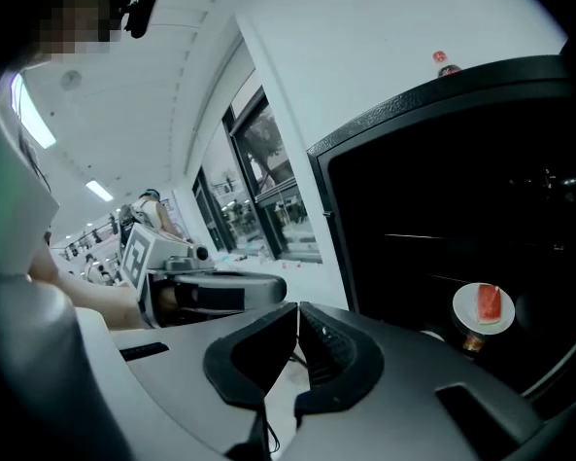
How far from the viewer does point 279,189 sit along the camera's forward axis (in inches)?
46.90

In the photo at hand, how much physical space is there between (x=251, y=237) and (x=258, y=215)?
65.0 cm

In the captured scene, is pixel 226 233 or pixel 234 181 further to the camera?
pixel 226 233

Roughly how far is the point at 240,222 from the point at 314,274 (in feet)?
4.749

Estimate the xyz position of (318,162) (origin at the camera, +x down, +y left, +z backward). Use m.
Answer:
(-0.103, -0.045, -0.208)

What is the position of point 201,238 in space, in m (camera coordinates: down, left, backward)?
(0.192, 2.075, -3.265)

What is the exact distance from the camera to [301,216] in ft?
4.202

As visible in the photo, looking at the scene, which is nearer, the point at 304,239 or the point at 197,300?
the point at 197,300

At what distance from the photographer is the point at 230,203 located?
2.054 meters

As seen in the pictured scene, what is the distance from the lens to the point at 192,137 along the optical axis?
77.60 inches

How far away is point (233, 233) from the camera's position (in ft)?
8.211

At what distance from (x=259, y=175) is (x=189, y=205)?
2656mm

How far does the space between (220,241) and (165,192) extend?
7.462 feet

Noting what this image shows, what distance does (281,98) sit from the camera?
0.560 m

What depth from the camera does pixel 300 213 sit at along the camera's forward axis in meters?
1.272

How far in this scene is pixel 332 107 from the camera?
17.67 inches

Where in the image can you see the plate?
(465, 305)

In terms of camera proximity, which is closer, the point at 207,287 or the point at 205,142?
the point at 207,287
